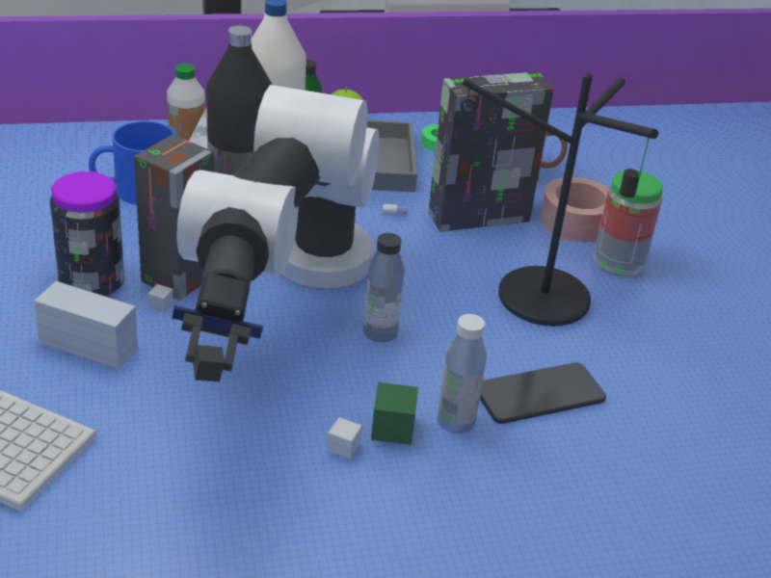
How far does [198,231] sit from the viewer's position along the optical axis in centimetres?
130.6

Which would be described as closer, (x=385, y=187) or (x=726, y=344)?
(x=726, y=344)

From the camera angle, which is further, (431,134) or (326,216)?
(431,134)

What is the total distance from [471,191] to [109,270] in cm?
53.1

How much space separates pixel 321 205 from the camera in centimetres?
153.3

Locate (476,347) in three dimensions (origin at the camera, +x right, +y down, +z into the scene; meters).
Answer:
(0.102, 0.066, 1.307)

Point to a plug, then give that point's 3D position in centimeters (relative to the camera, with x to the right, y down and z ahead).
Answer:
(393, 209), at (1.2, -11.9, 173.7)

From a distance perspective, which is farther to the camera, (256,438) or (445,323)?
(445,323)

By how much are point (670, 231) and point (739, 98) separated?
0.615m

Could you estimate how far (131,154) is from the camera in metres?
1.664

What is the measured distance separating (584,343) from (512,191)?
0.962 ft

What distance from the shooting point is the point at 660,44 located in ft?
7.038

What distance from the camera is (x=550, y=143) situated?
6.455ft

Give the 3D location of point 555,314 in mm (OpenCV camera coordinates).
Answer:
(228, 34, 1554)

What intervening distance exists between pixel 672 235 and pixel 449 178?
0.364 meters

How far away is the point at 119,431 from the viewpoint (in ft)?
4.371

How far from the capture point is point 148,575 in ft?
3.839

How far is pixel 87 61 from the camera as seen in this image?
1.934 meters

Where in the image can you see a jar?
(628, 226)
